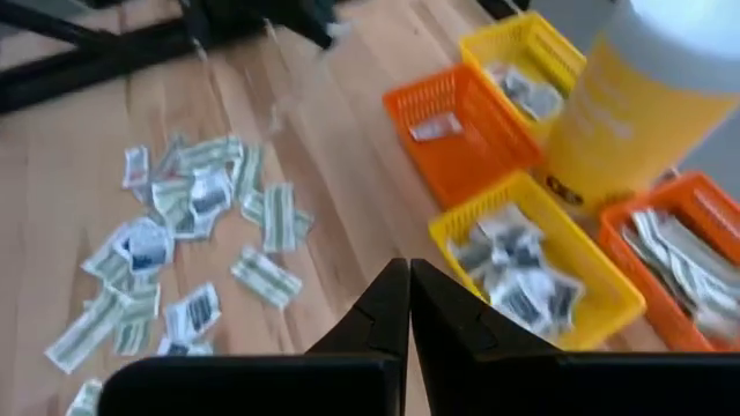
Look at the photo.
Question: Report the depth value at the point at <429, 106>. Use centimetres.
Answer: About 45.5 cm.

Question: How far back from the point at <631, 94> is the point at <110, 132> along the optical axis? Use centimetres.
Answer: About 25.1 cm.

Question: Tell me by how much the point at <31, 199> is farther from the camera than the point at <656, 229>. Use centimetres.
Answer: About 10.6 cm.

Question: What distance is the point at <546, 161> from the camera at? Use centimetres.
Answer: About 37.4 cm.

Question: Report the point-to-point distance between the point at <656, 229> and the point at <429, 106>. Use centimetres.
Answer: About 26.7 cm.

